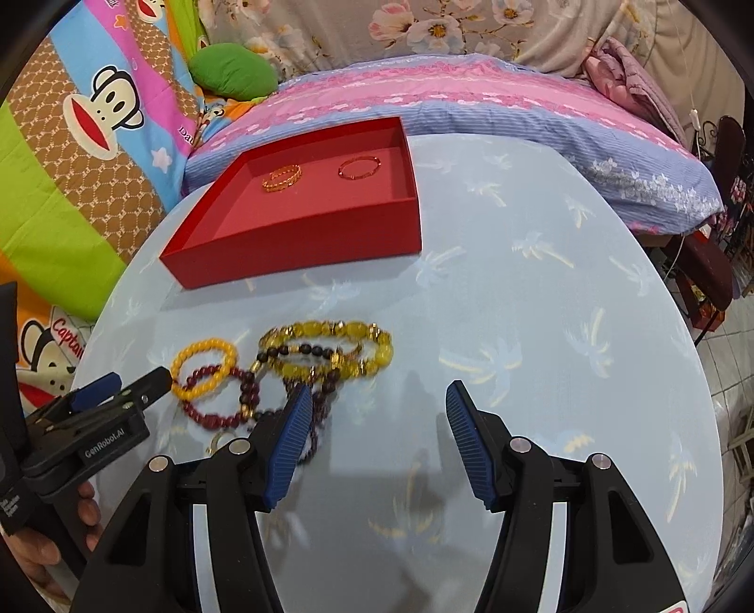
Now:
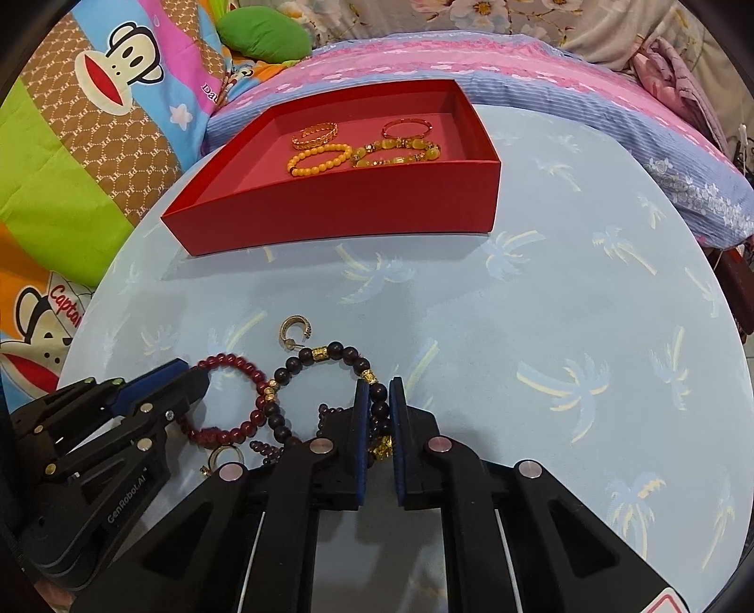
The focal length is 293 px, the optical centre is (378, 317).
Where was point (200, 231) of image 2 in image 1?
[193, 268]
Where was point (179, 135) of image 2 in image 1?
[161, 177]
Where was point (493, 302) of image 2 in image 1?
[420, 306]
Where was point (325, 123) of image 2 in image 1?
[290, 165]
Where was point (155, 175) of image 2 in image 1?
[142, 216]
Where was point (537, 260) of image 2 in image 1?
[459, 270]
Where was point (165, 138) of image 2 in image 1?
[149, 182]
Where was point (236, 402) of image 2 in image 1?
[230, 397]
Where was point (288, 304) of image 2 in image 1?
[266, 320]
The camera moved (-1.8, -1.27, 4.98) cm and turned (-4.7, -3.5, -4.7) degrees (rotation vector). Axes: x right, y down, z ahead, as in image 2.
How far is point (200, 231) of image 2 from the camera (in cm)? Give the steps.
Match in image 1: (193, 268)
Lens distortion: too large to triangulate
Estimated depth ≈ 18.6 cm
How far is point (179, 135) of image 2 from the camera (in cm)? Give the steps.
Match in image 1: (161, 177)
Lens distortion: too large to triangulate
Estimated depth ≈ 34.5 cm
